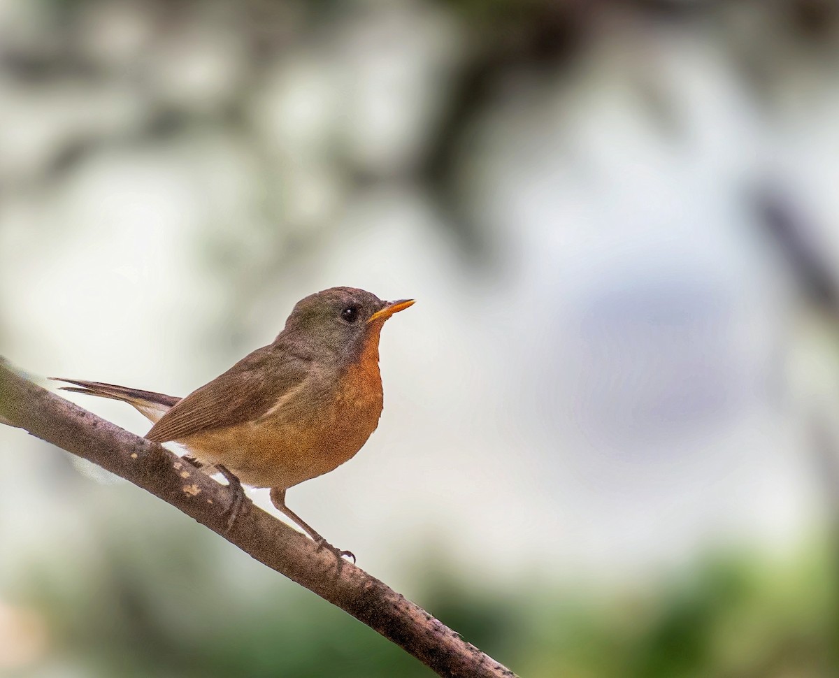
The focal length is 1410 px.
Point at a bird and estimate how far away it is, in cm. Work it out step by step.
Pixel: (280, 400)
Edge pixels: (152, 440), (411, 305)
Apparent size = √((411 − 152)² + (440 − 305)²) = 292 px
True size ≈ 9.8 cm
Distance = focal length × true size / apparent size = 1410 × 9.8 / 292 = 47.3 cm
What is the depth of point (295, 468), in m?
0.450
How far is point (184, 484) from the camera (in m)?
0.418
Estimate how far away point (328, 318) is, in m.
0.500
